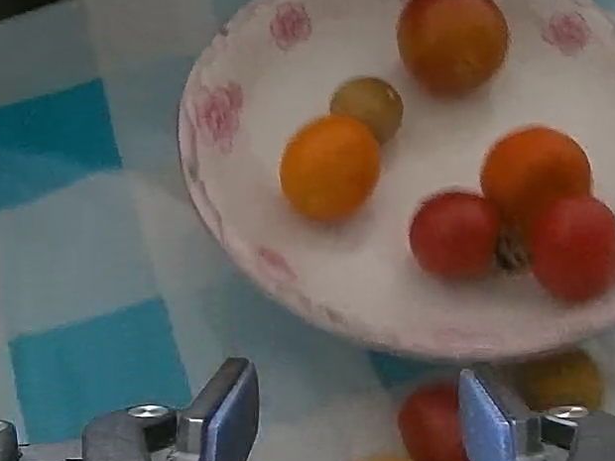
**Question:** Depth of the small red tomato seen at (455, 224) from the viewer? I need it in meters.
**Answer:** Along the camera's viewing axis, the small red tomato seen at (455, 224) is 0.224 meters out.

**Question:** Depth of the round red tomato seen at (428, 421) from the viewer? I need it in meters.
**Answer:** Along the camera's viewing axis, the round red tomato seen at (428, 421) is 0.196 meters out.

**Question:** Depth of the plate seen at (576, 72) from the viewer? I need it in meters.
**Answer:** Along the camera's viewing axis, the plate seen at (576, 72) is 0.287 meters out.

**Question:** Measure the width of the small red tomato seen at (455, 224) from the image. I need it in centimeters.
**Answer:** In reality, the small red tomato seen at (455, 224) is 2.6 centimeters wide.

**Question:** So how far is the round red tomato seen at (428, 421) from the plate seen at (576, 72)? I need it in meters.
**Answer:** Taking depth into account, the round red tomato seen at (428, 421) and the plate seen at (576, 72) are 0.160 meters apart.

